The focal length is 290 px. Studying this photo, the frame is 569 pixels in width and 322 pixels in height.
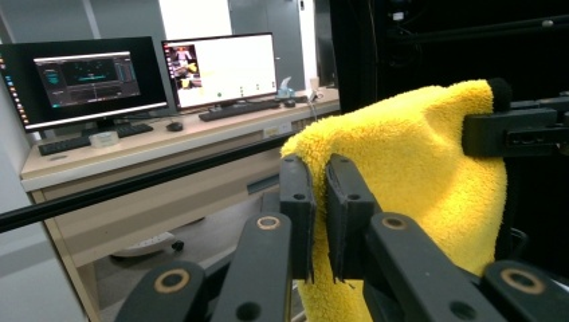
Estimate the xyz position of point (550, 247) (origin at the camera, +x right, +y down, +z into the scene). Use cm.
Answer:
(92.6, 30.1, 100.8)

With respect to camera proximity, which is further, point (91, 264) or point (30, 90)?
point (91, 264)

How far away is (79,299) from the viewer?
1.156 m

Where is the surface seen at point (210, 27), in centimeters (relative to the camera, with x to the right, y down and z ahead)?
(-90.5, -161.6, 350.3)

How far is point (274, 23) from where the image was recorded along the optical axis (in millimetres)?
4190

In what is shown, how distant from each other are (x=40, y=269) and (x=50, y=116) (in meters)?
0.654

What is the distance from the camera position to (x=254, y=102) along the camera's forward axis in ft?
5.607

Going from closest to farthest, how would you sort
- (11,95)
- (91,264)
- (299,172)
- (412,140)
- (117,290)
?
(299,172)
(412,140)
(11,95)
(117,290)
(91,264)

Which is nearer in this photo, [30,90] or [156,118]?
[30,90]

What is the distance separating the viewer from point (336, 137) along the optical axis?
0.389 ft

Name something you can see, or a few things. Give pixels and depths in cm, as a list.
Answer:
- towel [415,175]: 14.9 cm

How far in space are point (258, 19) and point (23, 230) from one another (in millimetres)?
3781

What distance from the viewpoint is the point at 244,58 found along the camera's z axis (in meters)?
1.637

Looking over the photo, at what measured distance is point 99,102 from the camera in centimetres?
136.8

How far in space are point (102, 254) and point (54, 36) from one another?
1.068 meters

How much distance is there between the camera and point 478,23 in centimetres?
107.2

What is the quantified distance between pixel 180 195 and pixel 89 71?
2.300ft

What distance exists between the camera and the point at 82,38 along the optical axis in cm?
144.9
